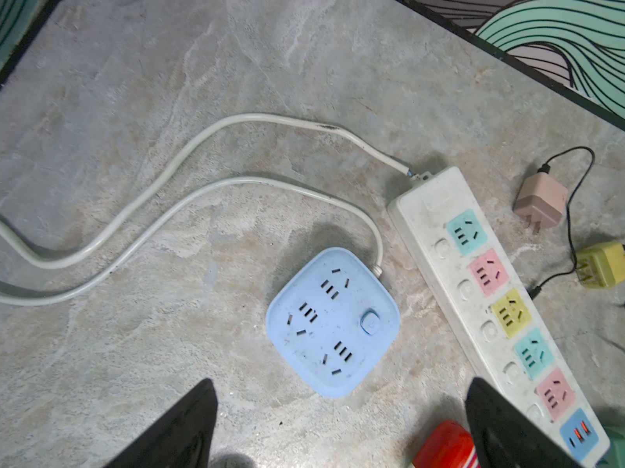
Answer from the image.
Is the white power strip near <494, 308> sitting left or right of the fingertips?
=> right
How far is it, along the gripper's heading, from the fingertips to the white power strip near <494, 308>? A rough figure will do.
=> ~13 cm
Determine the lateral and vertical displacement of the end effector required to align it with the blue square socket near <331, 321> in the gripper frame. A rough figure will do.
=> left 1 cm, down 7 cm
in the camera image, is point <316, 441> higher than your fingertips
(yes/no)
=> no
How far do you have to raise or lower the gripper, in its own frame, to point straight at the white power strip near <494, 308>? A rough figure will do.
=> down 8 cm
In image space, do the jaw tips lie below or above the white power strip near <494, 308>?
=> below
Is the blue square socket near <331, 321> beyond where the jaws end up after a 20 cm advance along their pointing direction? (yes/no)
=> no
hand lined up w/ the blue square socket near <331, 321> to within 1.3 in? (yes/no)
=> no
